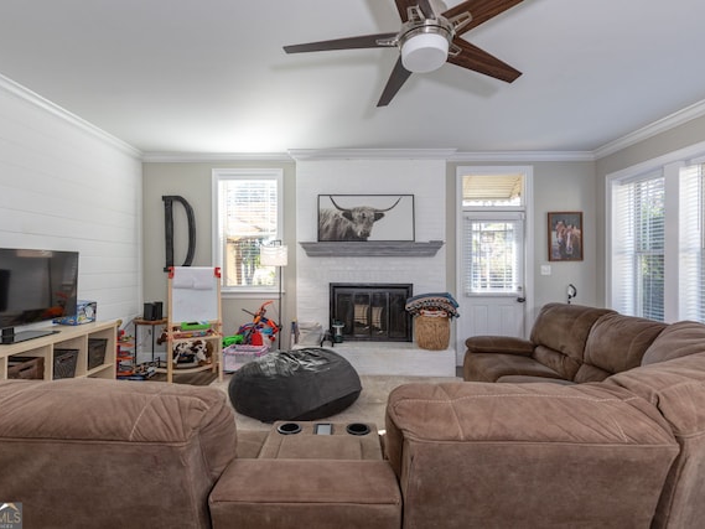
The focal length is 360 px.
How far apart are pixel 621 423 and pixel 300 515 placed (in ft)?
2.37

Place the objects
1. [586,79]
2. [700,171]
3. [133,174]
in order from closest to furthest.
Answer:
[586,79]
[700,171]
[133,174]

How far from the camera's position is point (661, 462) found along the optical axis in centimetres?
78

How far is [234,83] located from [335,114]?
934 mm

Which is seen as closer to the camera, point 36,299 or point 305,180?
point 36,299

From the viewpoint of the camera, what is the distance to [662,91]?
295cm

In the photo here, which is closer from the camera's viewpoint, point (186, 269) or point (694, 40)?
point (694, 40)

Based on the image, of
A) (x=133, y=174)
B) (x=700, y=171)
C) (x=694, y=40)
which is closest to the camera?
(x=694, y=40)

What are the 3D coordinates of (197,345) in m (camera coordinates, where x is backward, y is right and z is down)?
(-4.09, -1.79, 0.93)

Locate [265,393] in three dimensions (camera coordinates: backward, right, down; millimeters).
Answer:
(-2686, -655, 966)

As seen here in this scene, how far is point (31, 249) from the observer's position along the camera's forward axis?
2.71m

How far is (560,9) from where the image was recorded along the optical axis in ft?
6.47

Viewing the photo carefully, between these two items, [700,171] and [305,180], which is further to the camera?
[305,180]

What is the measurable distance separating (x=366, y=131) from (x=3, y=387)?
3.45m

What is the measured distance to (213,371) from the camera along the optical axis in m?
4.03

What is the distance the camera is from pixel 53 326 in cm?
304

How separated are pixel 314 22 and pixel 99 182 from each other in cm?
298

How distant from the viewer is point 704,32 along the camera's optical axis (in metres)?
2.22

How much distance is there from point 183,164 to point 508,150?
3.97 m

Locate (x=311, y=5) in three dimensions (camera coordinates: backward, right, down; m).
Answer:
(-1.91, -0.22, -1.37)

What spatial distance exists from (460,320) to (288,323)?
215 cm

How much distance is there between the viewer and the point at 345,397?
2.88 meters

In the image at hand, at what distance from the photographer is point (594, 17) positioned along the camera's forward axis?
2054 mm
